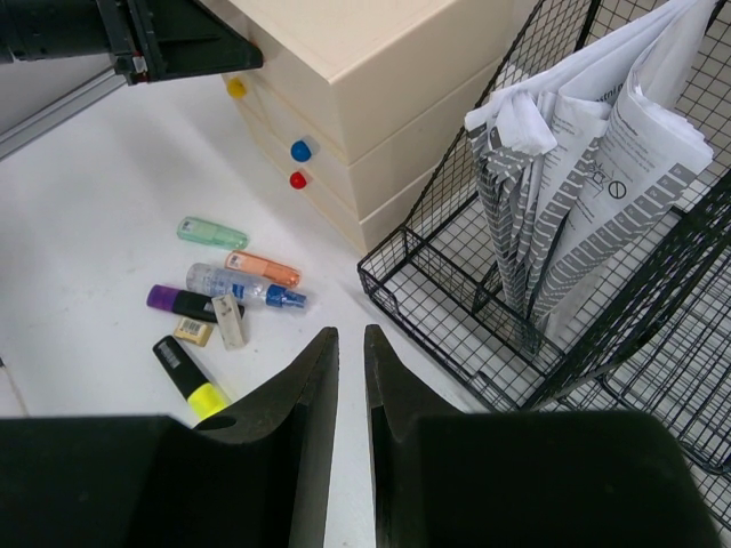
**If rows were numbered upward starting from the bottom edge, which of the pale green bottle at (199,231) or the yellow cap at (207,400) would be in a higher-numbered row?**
The pale green bottle

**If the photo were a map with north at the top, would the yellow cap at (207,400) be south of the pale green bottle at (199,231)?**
Yes

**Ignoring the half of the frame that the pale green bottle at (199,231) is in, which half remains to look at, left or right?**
Right

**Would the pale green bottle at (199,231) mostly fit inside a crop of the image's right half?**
No

